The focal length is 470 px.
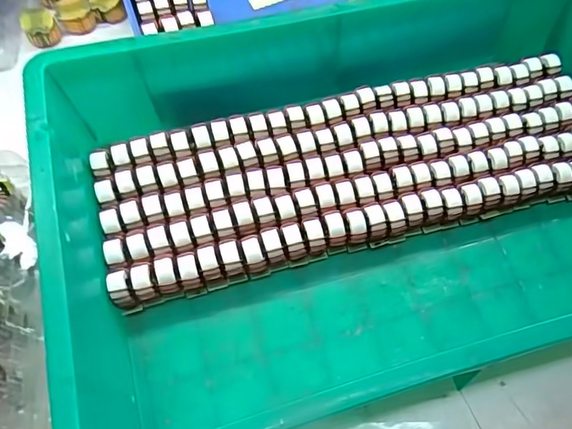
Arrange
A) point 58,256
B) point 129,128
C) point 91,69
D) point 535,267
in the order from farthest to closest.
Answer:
1. point 129,128
2. point 91,69
3. point 535,267
4. point 58,256

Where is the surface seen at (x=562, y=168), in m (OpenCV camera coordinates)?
(0.214, -0.034, 0.352)

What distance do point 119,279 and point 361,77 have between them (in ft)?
0.863

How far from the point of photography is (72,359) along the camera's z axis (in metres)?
0.247

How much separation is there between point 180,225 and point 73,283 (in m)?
0.086

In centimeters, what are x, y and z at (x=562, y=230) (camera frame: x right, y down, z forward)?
(22.0, 1.4, 35.5)

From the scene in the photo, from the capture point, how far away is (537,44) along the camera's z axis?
43.7 centimetres

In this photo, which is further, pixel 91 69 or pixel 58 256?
pixel 91 69

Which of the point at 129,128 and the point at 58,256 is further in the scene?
the point at 129,128

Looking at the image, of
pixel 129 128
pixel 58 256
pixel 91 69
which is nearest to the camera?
pixel 58 256

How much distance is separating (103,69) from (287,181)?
0.151m

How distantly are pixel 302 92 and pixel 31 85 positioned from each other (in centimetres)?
20.2

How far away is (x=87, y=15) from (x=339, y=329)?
1.230 feet

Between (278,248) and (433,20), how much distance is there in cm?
24.1

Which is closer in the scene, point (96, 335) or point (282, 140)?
point (96, 335)

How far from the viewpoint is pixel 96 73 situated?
377 millimetres

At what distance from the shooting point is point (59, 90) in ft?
1.220

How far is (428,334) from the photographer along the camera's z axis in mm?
313

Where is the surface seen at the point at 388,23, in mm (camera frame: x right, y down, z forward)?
(87, -151, 412)

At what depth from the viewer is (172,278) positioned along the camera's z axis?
32.4 cm

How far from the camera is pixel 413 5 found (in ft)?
1.340

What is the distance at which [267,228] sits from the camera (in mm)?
341

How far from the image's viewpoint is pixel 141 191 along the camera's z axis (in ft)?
1.198
